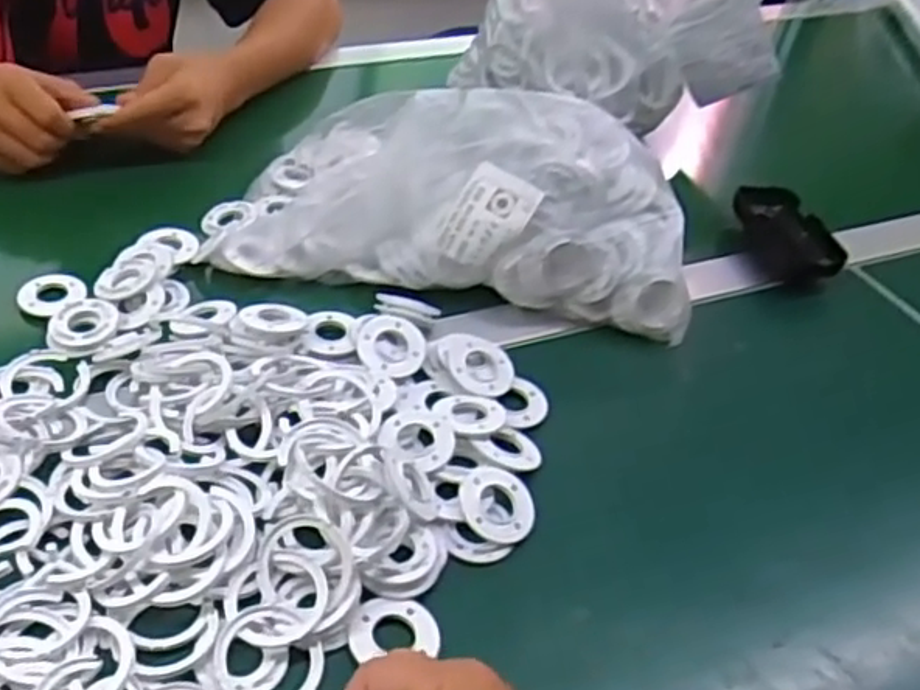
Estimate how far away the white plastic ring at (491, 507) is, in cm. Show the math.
Endpoints: (496, 467), (496, 543)
Actual size ≈ 4.2 cm
Size in the image = 543 − 467 = 76 px
Focal length ≈ 890 px
Distance = focal length × actual size ÷ size in the image = 890 × 4.2 ÷ 76 = 49.2 cm
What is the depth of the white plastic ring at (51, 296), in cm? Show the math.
Endpoints: (20, 310), (80, 279)
Actual size ≈ 4.7 cm
Size in the image = √((80 − 20)² + (310 − 279)²) = 68 px
Distance = focal length × actual size ÷ size in the image = 890 × 4.7 ÷ 68 = 61.5 cm
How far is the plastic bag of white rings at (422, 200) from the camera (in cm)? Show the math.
Endpoints: (212, 250), (687, 328)
Actual size ≈ 35.3 cm
Size in the image = √((687 − 212)² + (328 − 250)²) = 481 px
Distance = focal length × actual size ÷ size in the image = 890 × 35.3 ÷ 481 = 65.3 cm
